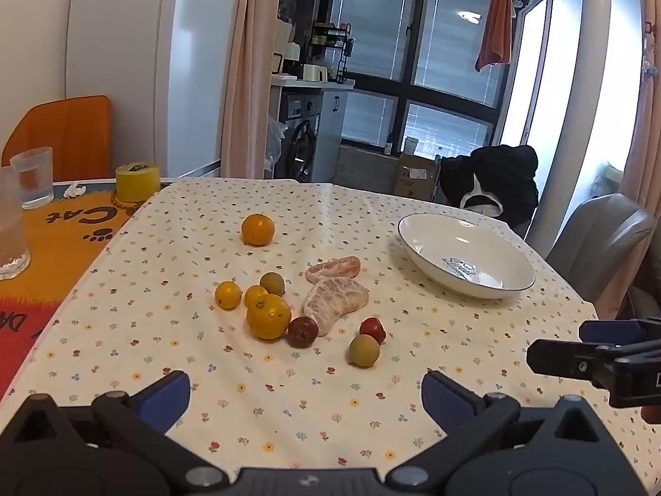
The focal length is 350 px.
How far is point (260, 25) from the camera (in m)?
1.050
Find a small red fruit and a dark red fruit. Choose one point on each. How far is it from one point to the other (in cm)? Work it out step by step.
Small red fruit: pixel (372, 327), depth ≈ 30.8 cm
Dark red fruit: pixel (301, 331), depth ≈ 29.5 cm
Offset in the image plane ≈ 6.3 cm
Depth offset = 30.8 − 29.5 = 1.3 cm
Straight-line distance = √(offset in the image plane² + depth offset²) = √(6.3² + 1.3²) = 6.4 cm
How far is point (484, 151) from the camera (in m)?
1.245
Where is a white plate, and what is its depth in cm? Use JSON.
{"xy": [464, 257], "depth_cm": 48.4}
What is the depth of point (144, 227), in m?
0.429
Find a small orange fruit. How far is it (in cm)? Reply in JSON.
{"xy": [228, 295], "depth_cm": 32.3}
